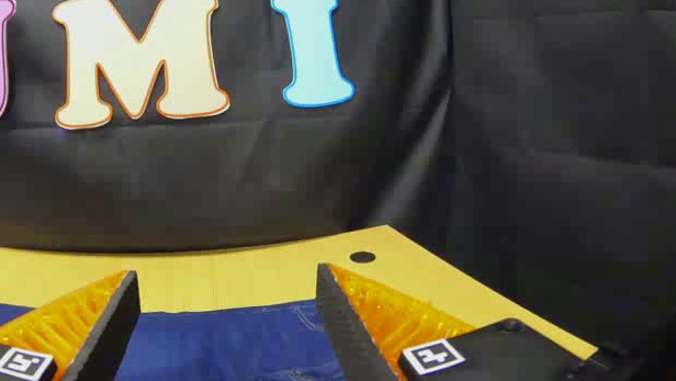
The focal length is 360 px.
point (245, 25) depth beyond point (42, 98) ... 225 mm.
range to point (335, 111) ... 951 mm.
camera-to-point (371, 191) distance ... 1061 mm.
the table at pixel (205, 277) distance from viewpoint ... 692 mm.
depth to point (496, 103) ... 988 mm.
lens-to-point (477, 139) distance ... 1075 mm.
